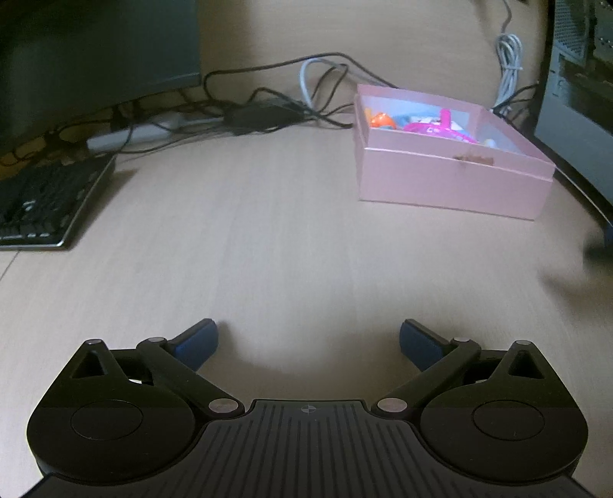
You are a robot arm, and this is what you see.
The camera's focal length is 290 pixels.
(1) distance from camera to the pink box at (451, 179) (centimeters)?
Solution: About 21.8 centimeters.
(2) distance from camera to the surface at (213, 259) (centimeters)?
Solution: About 19.6 centimeters.
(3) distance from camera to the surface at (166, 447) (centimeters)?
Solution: About 4.3 centimeters.
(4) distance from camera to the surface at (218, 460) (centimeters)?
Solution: About 4.2 centimeters.
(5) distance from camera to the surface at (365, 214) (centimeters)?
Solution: About 23.2 centimeters.
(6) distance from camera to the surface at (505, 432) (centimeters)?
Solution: About 4.2 centimeters.
